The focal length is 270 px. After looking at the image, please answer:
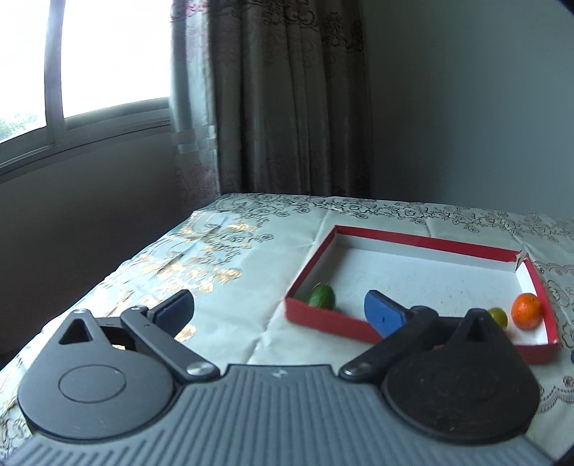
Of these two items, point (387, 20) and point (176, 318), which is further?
point (387, 20)

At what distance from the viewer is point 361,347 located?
0.779 ft

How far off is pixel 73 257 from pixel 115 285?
1.473 ft

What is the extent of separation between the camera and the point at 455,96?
85.9 centimetres

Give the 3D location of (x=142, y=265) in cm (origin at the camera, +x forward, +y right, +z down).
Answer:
(39.8, -22.4, 6.1)

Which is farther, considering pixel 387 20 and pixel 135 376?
pixel 387 20

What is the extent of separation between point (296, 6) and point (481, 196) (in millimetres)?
1057

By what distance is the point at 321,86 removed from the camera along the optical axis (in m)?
0.851

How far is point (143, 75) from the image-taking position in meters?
0.649

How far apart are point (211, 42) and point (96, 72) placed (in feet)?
1.175

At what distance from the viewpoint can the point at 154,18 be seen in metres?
0.595

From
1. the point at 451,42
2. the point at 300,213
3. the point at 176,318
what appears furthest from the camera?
the point at 451,42

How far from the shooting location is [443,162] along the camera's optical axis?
1003 mm

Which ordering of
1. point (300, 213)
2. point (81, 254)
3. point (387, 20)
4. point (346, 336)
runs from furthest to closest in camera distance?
point (387, 20)
point (81, 254)
point (300, 213)
point (346, 336)

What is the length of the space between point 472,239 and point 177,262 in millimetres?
516

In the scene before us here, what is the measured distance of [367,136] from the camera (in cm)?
119.7

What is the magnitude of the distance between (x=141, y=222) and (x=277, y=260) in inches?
22.22

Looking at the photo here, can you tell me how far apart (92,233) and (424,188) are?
1.323m

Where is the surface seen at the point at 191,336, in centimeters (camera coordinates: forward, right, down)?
(26.3, -9.5, 11.8)

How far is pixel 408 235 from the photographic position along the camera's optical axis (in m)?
0.363

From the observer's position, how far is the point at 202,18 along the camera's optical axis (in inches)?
20.85

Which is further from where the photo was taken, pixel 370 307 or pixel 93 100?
pixel 93 100

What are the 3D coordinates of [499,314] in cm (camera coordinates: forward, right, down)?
(19.8, 22.9, 9.0)
